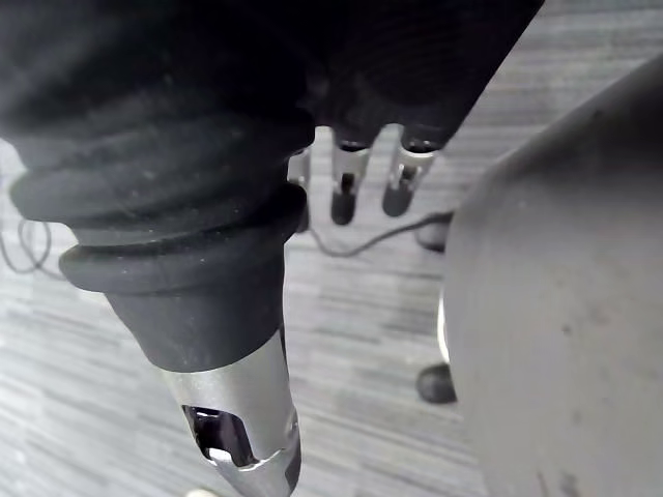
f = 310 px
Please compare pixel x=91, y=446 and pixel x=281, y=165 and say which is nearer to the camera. Pixel x=281, y=165
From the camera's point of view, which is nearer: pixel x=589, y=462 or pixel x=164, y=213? Pixel x=164, y=213
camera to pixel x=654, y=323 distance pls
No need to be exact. 8 cm
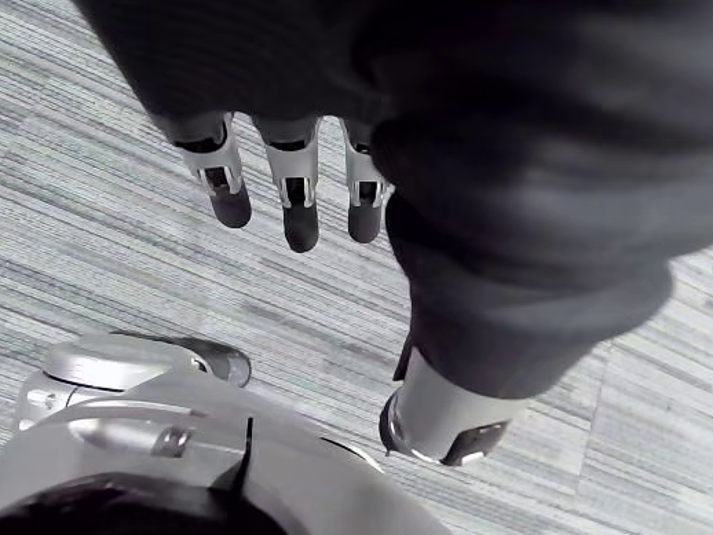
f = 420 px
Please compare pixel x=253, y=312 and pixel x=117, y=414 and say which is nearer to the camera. Pixel x=117, y=414
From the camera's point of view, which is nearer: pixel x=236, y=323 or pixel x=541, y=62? Pixel x=541, y=62
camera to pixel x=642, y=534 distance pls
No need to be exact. 61 cm
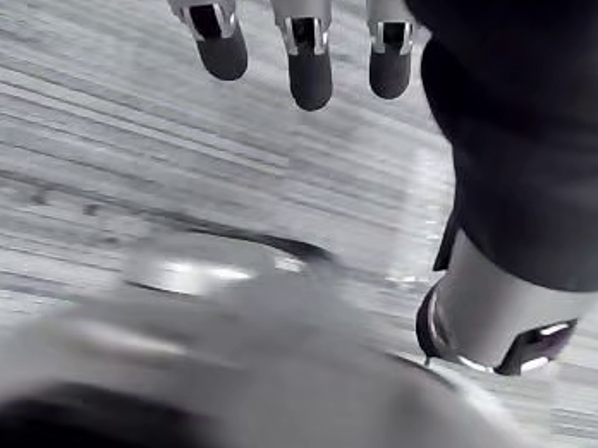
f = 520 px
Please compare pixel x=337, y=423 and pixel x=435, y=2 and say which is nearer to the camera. Pixel x=435, y=2
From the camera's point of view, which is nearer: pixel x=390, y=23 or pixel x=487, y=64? Pixel x=487, y=64
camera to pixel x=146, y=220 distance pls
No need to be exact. 47 cm
